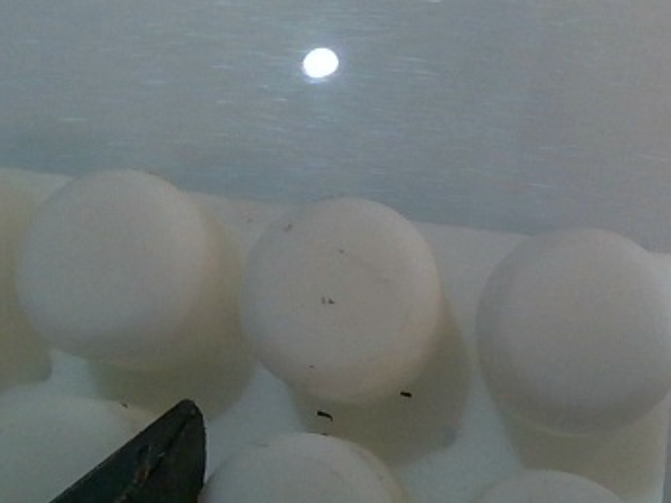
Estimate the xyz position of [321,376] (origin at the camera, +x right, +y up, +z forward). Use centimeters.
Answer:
(-0.1, -1.5, 9.3)

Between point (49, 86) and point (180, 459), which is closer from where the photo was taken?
point (180, 459)

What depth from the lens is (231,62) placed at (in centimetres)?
14.7

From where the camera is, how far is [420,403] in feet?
0.35

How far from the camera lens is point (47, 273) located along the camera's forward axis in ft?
0.34

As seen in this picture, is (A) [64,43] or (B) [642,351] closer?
(B) [642,351]

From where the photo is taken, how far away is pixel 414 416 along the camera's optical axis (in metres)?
0.10

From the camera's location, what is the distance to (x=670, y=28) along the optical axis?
0.13 m

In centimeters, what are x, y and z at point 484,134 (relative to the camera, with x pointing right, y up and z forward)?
(2.7, 2.1, 13.6)

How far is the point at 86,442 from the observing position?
99 mm

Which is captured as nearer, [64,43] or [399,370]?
[399,370]

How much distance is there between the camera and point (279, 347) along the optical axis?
0.10 m

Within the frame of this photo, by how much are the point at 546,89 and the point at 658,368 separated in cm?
6.5

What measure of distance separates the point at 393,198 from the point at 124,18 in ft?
0.20

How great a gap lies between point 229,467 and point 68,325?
0.03 meters

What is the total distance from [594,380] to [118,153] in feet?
0.32

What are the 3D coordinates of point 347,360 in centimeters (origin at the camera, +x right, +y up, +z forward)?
(0.2, -1.3, 9.2)

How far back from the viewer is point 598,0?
13.7 cm

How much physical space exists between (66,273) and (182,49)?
0.202ft

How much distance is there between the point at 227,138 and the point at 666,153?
0.257 feet

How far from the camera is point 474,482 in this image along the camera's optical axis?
10.2 centimetres
